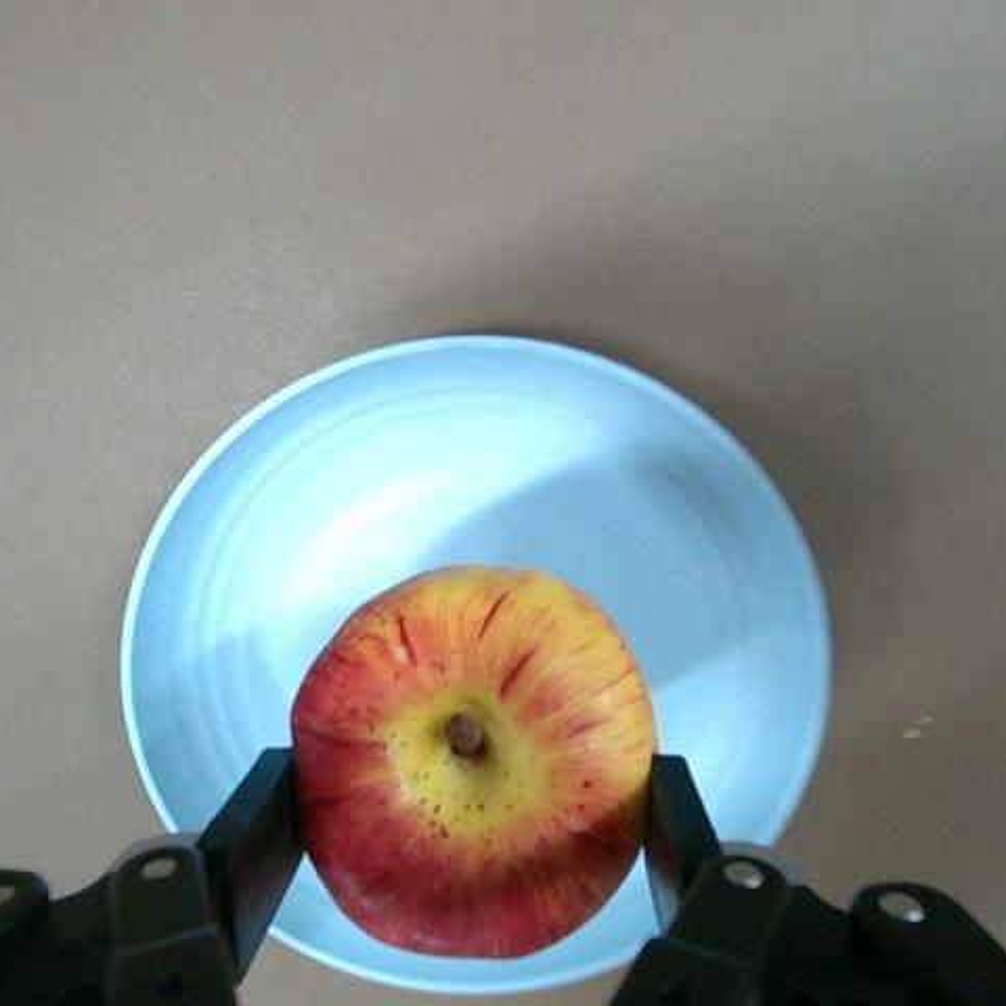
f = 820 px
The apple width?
0.063 m
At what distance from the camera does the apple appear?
0.142 m
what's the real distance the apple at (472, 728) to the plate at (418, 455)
0.110 m
